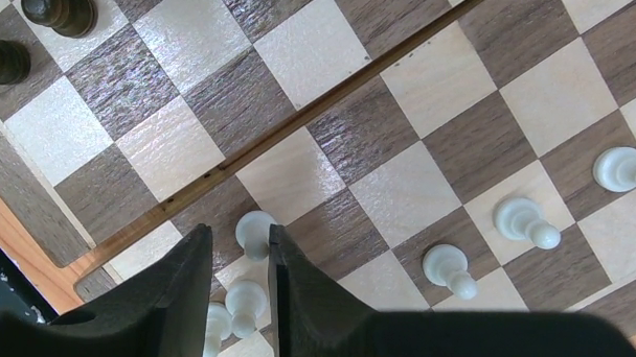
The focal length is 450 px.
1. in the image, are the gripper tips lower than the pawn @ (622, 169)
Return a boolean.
true
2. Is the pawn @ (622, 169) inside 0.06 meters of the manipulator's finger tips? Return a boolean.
false
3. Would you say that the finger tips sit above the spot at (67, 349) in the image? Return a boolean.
true
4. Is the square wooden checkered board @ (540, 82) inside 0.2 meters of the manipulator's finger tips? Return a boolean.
true
